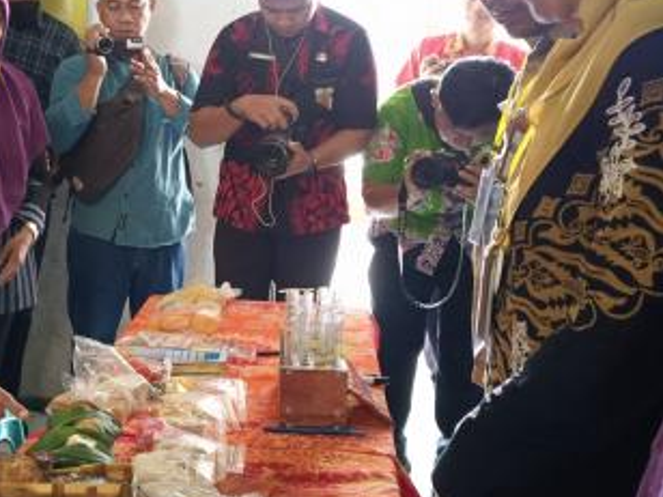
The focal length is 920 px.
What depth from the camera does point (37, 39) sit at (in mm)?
2752

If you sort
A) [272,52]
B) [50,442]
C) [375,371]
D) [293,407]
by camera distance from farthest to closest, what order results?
1. [272,52]
2. [375,371]
3. [293,407]
4. [50,442]

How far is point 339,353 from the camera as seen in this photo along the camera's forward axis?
1.45 m

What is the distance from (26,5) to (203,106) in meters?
0.73

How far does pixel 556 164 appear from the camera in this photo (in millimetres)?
967

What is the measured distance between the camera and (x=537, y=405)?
3.00ft

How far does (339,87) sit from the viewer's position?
245 centimetres

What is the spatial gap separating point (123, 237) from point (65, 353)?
0.73m

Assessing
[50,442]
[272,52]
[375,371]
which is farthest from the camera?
[272,52]

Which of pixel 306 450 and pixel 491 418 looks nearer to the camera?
pixel 491 418

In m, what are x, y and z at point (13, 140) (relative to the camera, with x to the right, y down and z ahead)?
(-0.86, -0.29, 2.40)

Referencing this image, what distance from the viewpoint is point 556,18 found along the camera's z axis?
3.60 feet

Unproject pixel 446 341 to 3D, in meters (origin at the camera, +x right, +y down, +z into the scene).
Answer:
(0.30, 0.24, 2.50)

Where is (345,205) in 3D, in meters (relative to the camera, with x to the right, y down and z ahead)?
(0.04, -0.12, 2.53)

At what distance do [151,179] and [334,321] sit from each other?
4.46ft

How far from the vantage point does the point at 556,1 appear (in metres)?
1.06

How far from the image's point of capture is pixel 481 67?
6.60 feet

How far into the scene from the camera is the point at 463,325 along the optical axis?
2.47 m

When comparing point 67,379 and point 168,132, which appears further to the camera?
point 168,132

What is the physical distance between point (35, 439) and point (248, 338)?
2.29 feet

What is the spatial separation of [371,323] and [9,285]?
1.06 metres

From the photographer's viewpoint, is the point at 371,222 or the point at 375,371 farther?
the point at 371,222

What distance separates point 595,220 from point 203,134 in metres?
1.64
